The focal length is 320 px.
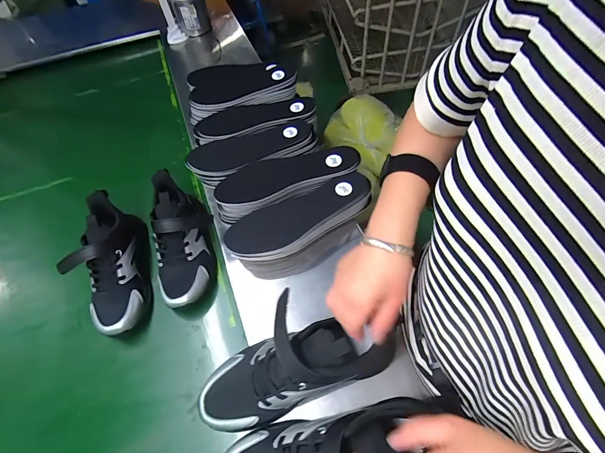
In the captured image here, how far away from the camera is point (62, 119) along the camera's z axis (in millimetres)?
758

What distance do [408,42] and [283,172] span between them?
4.080ft

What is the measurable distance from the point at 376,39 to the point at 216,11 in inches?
30.63

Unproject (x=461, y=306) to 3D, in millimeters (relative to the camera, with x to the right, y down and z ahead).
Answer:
(128, 64, 254)

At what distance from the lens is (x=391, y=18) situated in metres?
1.334

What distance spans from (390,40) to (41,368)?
63.04 inches

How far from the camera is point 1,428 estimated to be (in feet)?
1.404

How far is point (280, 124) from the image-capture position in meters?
0.614

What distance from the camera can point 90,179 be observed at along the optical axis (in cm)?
67.2

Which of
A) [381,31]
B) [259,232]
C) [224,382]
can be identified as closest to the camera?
[224,382]

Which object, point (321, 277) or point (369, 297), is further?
point (321, 277)

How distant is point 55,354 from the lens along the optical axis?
47.6 centimetres

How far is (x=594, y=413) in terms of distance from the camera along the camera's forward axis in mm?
164

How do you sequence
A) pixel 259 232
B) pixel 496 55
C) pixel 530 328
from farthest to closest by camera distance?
1. pixel 259 232
2. pixel 496 55
3. pixel 530 328

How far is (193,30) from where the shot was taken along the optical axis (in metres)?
0.881

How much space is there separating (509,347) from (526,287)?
1.69 inches

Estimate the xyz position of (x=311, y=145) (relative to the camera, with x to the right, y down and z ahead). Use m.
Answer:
(0.018, -0.154, 0.597)

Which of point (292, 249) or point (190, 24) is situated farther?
point (190, 24)

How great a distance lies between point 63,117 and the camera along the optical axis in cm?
76.9

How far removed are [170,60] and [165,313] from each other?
0.726 metres

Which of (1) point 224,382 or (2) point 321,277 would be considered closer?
(1) point 224,382

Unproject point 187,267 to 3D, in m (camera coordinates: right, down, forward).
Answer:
(-0.183, 0.065, 0.500)

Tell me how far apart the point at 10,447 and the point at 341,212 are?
1.817 ft
